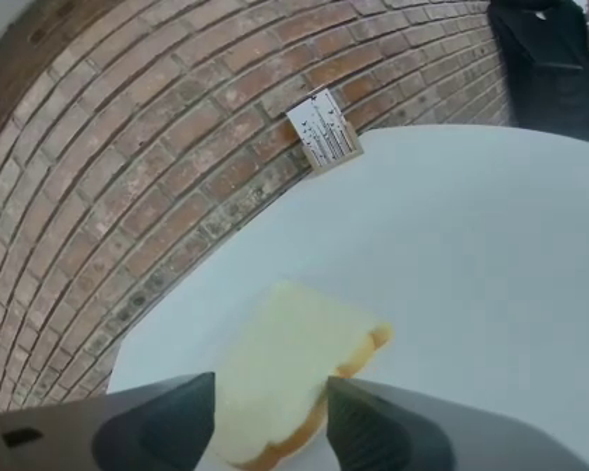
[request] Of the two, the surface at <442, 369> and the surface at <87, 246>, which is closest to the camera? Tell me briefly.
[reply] It looks like the surface at <442, 369> is nearer.
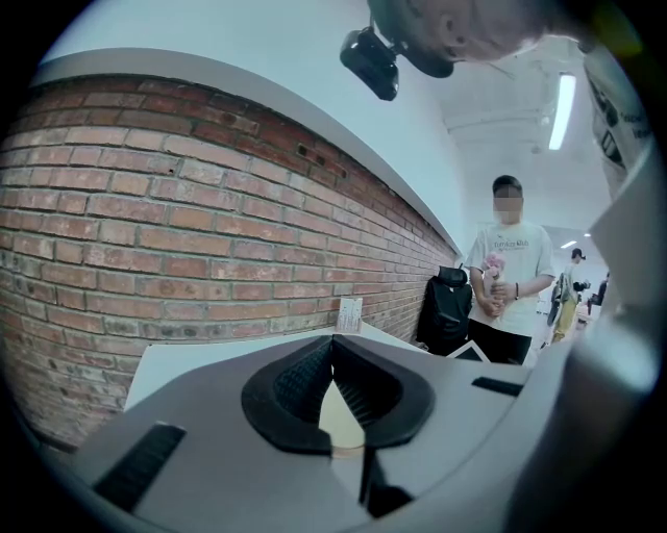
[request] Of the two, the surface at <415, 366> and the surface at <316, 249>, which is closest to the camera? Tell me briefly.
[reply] It looks like the surface at <415, 366> is nearer.
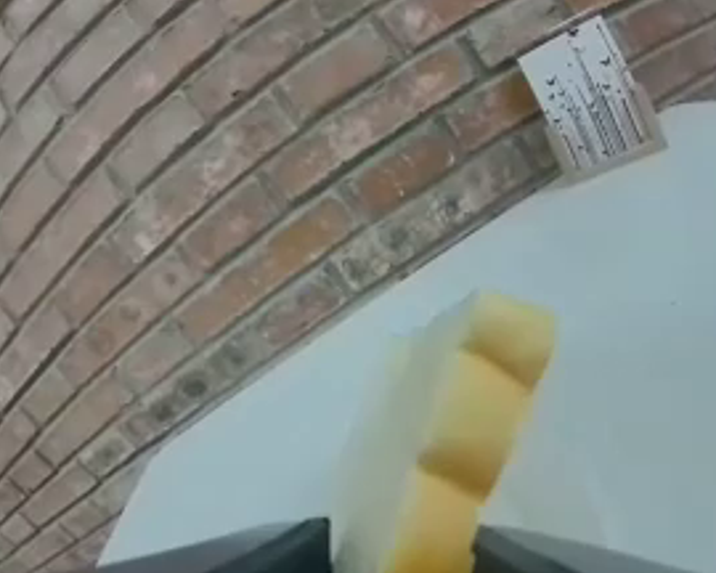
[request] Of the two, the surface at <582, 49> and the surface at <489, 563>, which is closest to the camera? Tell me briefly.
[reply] It looks like the surface at <489, 563> is nearer.
